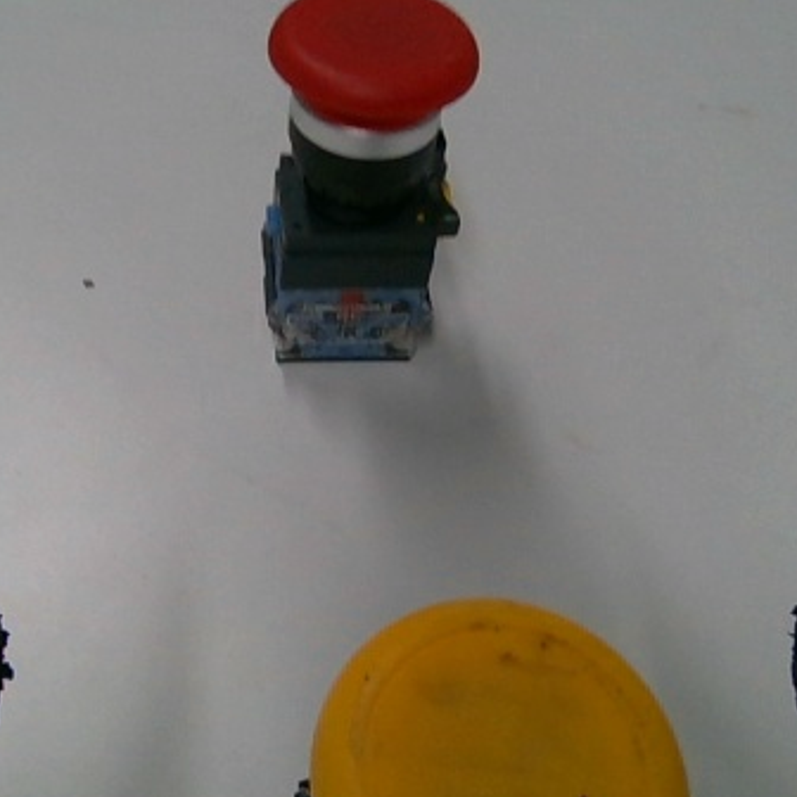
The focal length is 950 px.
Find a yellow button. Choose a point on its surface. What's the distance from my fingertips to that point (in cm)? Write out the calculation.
Where the fingertips would meet: pixel (380, 638), depth ~ 10.0 cm
Yellow button: pixel (501, 783), depth ~ 9.0 cm
Forward = object depth - fingertip depth = 9.0 - 10.0 = -1.0 cm
Right of the fingertips ~ 1.1 cm
Down from the fingertips ~ 1.2 cm
Straight-line distance = sqrt(forward**2 + right**2 + down**2) = sqrt((-1.0)**2 + 1.1**2 + 1.2**2) = 1.9 cm
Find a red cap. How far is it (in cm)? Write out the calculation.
Position in the image: (375, 58)
Opposite edges: (271, 55), (477, 55)
Apparent size = 477 - 271 = 206 px
True size ~ 3.6 cm
Distance = focal length * true size / apparent size = 950 * 3.6 / 206 = 16.6 cm
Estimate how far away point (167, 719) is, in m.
0.166
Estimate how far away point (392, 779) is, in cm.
9.0
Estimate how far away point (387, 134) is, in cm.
16.6
